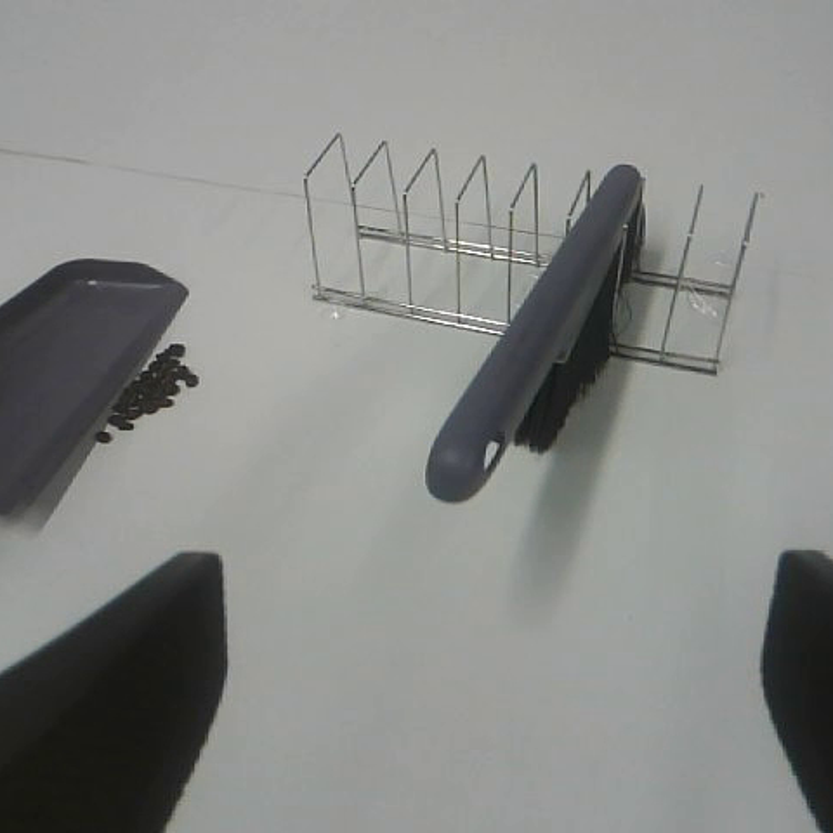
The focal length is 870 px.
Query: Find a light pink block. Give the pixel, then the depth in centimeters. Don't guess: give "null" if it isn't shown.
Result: null
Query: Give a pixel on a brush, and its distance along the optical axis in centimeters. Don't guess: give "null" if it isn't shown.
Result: [540, 332], 45 cm
